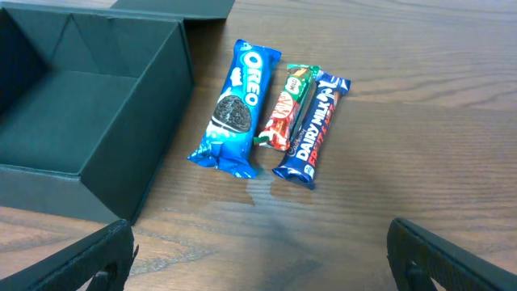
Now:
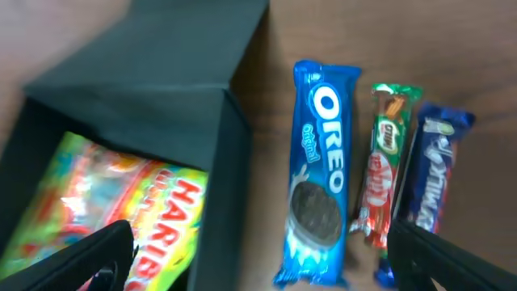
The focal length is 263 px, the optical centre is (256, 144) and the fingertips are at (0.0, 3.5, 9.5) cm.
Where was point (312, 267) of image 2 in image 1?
[221, 140]
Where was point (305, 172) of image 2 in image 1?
[229, 91]
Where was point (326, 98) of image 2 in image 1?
[253, 57]
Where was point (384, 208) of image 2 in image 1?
[285, 120]
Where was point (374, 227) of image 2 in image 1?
[275, 131]
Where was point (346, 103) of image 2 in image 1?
[267, 64]
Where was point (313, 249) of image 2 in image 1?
[225, 129]
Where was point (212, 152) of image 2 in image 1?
[156, 53]
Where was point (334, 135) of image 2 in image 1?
[255, 76]
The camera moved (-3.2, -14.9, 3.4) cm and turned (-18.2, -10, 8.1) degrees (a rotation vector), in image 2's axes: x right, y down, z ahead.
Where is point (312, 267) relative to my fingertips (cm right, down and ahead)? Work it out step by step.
In image 1: (221, 140)
Lens distortion: small
Without the rotation = (221, 140) rotated by (18.2, 10, -8.1) degrees = (260, 56)
Disparity in y = 56 - 267 = -211 px
Pixels from centre = 56 - 144 = -88 px
Depth = (focal length * move down - pixels from centre * move ahead) / disparity = (263 * (-14.9) - (-88) * 3.4) / (-211) = (-3918.7 - (-299.2)) / (-211) = -3619.5 / (-211) = 17.2 cm
Right of the camera = (x - centre x) * depth / focal length = (312 - 256) * 17.2 / 263 = 3.7 cm
Down from the camera = (y - centre y) * depth / focal length = (267 - 144) * 17.2 / 263 = 8.0 cm
From the fingertips = (right, down, depth) - fingertips = (3.7, 8.0, 17.2) - (0.0, 3.5, 9.5) = (3.7, 4.5, 7.7) cm
Between the fingers? no
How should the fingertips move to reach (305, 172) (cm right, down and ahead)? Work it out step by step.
In image 1: (229, 91)
Lens distortion: small
Without the rotation = (229, 91) rotated by (18.2, 10, -8.1) degrees = (260, -3)
Disparity in y = -3 - 172 = -175 px
Pixels from centre = -3 - 144 = -147 px
Depth = (focal length * move down - pixels from centre * move ahead) / disparity = (263 * (-14.9) - (-147) * 3.4) / (-175) = (-3918.7 - (-499.8)) / (-175) = -3418.9 / (-175) = 19.5 cm
Right of the camera = (x - centre x) * depth / focal length = (305 - 256) * 19.5 / 263 = 3.6 cm
Down from the camera = (y - centre y) * depth / focal length = (172 - 144) * 19.5 / 263 = 2.1 cm
From the fingertips = (right, down, depth) - fingertips = (3.6, 2.1, 19.5) - (0.0, 3.5, 9.5) = (3.6, -1.4, 10.0) cm
Between the fingers? no
